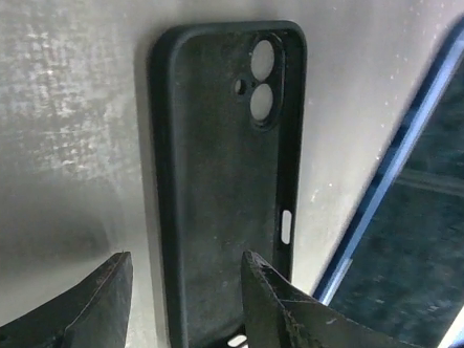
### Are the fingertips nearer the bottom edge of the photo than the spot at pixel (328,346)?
no

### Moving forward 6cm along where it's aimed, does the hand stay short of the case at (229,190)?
no

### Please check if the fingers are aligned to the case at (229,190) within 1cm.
no

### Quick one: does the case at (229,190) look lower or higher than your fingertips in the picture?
higher

